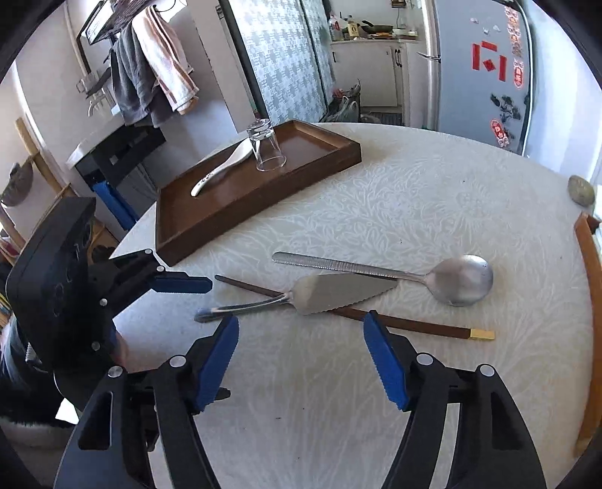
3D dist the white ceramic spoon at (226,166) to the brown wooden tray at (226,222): 12.6 cm
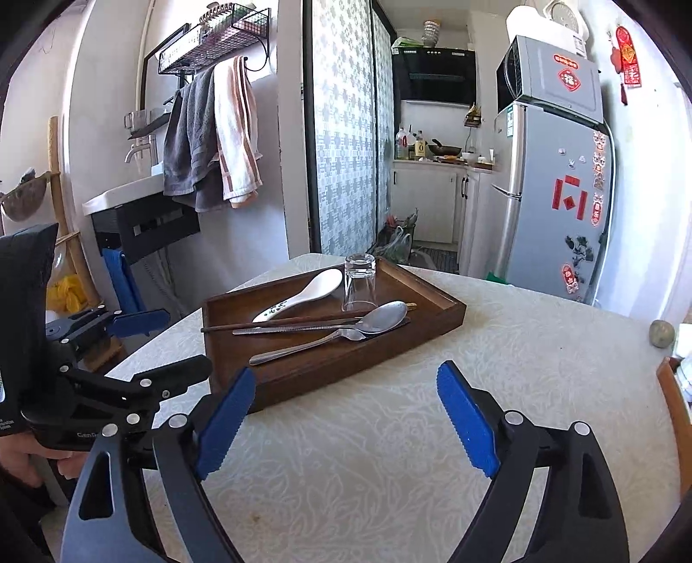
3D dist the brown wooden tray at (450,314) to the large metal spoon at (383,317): 8.0 cm
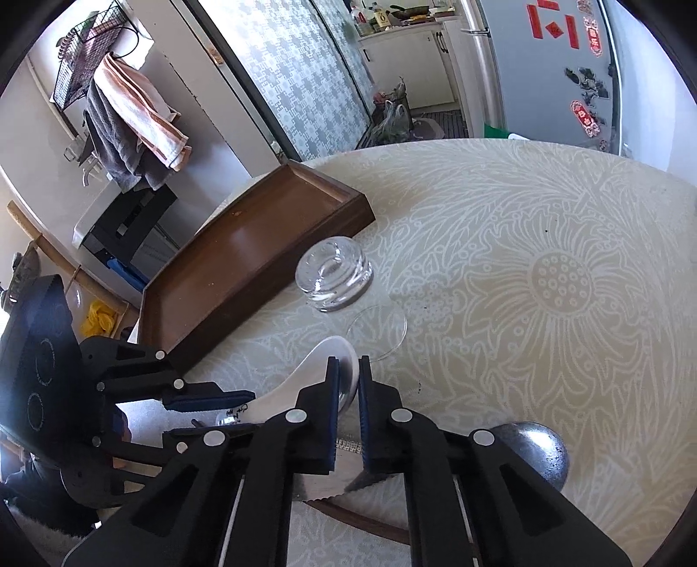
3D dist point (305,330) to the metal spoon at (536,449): 16.0 cm
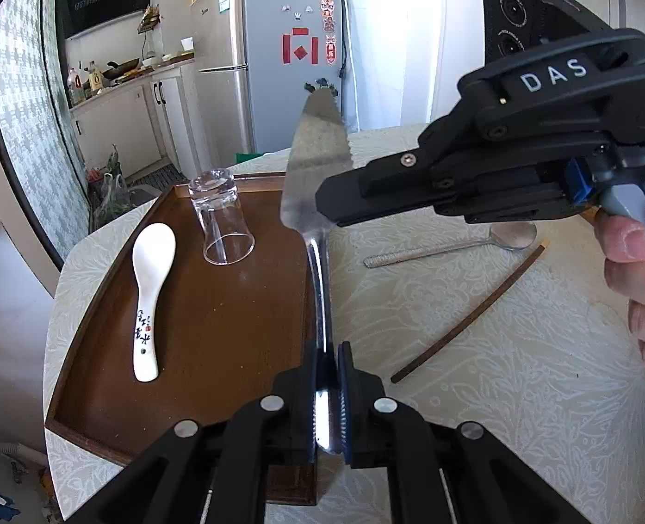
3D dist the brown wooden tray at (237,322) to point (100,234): 26.0 cm
